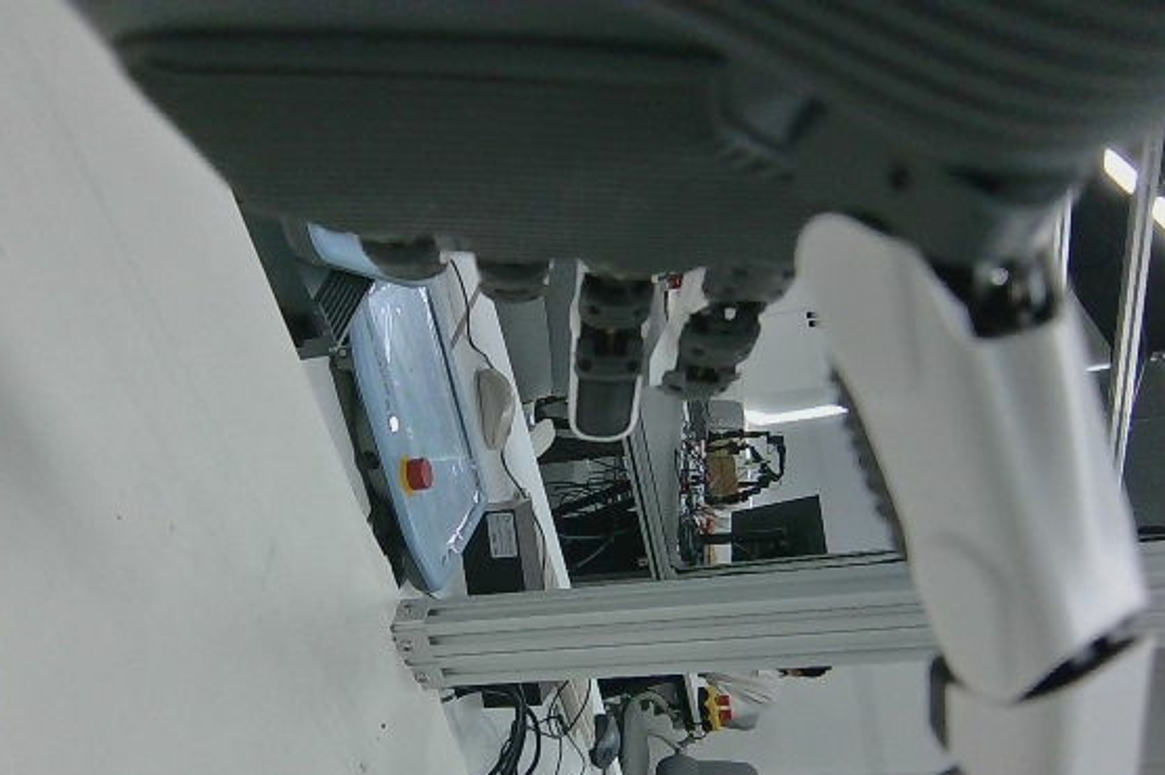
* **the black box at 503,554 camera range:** 108.6 centimetres
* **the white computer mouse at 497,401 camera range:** 124.3 centimetres
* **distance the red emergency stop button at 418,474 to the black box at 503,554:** 25.8 centimetres
